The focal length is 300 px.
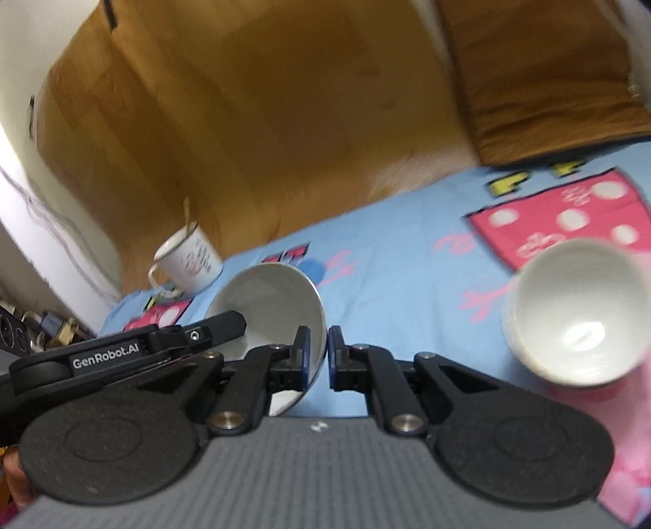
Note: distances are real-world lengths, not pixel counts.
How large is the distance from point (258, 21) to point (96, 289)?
2.527ft

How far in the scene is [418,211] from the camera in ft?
1.113

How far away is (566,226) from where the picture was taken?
19.9cm

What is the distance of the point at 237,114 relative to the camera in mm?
420

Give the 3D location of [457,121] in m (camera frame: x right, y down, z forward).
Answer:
(0.209, -0.206, 0.381)

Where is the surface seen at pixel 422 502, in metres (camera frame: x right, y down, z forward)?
(0.016, 0.037, 0.034)

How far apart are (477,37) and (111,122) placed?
2.032 ft

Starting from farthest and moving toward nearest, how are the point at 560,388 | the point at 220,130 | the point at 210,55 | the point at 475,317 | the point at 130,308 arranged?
the point at 130,308 > the point at 220,130 > the point at 210,55 > the point at 475,317 > the point at 560,388

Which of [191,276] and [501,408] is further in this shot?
[191,276]

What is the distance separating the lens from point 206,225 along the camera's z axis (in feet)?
1.787

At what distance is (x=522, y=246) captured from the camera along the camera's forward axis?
0.214 meters

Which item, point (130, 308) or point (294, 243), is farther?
point (130, 308)

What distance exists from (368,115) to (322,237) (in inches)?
7.57

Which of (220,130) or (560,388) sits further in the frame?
(220,130)

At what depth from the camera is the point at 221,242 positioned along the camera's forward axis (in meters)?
0.535

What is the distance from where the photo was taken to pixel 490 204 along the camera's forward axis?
282 mm

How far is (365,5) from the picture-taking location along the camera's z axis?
11.50 inches

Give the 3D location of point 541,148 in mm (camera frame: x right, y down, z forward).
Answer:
(279, -140, 280)

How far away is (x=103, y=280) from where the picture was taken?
0.701m

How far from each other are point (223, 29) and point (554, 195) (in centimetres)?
47.2

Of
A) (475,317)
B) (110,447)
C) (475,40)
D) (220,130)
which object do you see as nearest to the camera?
(110,447)

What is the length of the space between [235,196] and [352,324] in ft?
1.158

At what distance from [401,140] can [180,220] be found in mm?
437
